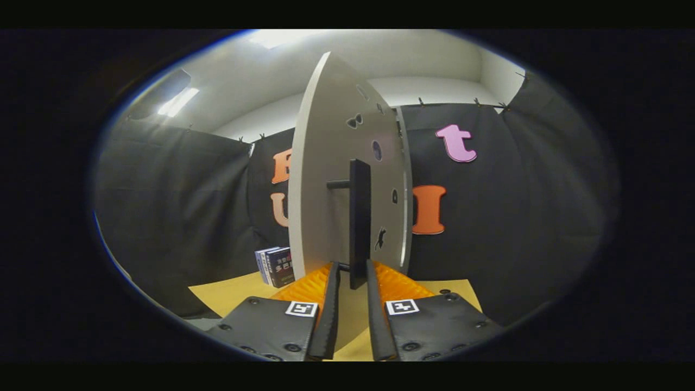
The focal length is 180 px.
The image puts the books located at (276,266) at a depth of 473 millimetres.
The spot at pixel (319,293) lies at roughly 89 millimetres from the camera.
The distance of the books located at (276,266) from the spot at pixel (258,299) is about 477 millimetres.
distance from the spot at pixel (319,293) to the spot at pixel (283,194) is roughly 839 millimetres
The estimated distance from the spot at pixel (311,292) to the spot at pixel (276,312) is 33 millimetres.
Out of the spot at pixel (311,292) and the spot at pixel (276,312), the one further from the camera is the spot at pixel (311,292).
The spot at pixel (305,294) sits 86 millimetres from the camera.
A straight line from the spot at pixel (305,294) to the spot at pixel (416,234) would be 566 millimetres long.
